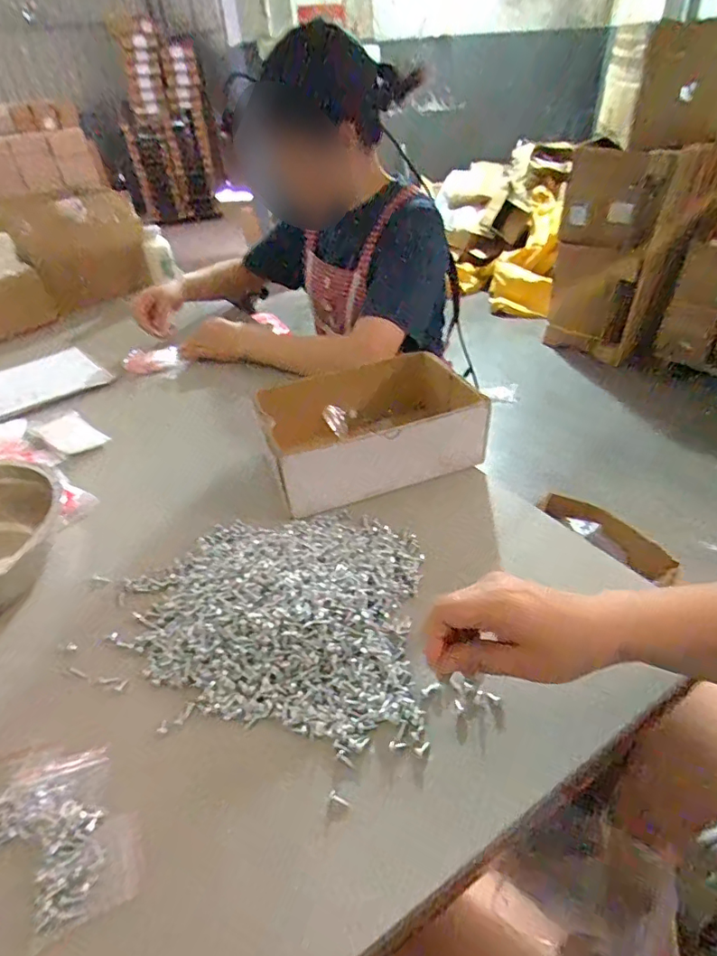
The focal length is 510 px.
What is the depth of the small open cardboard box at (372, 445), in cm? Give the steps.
Opposite edges: (273, 457), (488, 398)
Real size ≈ 28.3 cm
Size in the image = √((488 − 273)² + (457 − 398)²) = 223 px
Distance = focal length × real size / size in the image = 510 × 28.3 / 223 = 64.7 cm
